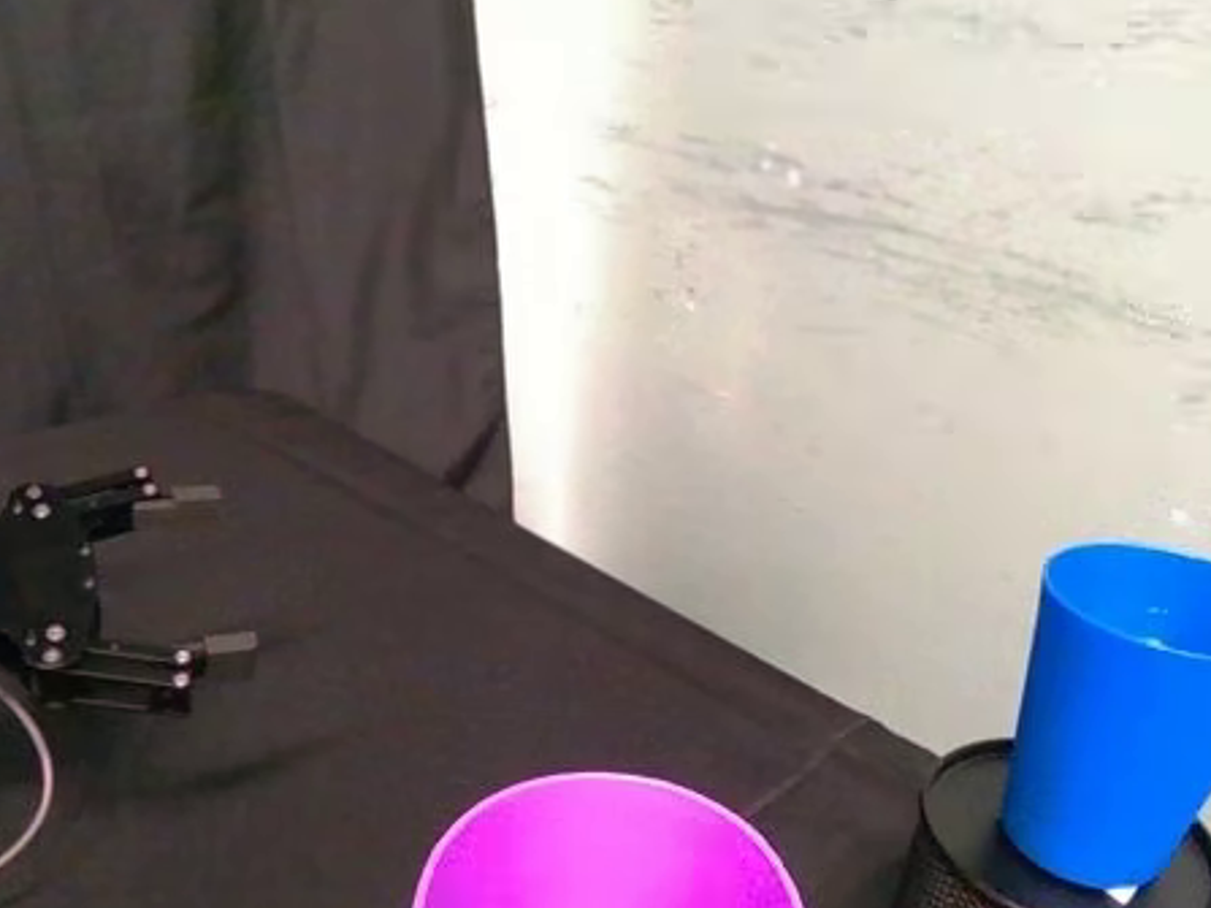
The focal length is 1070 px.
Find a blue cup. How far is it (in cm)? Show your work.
Pixel: (1090, 771)
Endpoints: (1019, 848), (1208, 561)
Span in pixels = sqrt((1208 - 1019)^2 + (848 - 561)^2) = 344 px
Actual span ≈ 9.6 cm
Depth = focal length * actual span / span in pixels = 1070 * 9.6 / 344 = 29.9 cm
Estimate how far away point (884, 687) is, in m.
0.852
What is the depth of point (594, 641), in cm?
57.0
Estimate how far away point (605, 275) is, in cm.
94.5
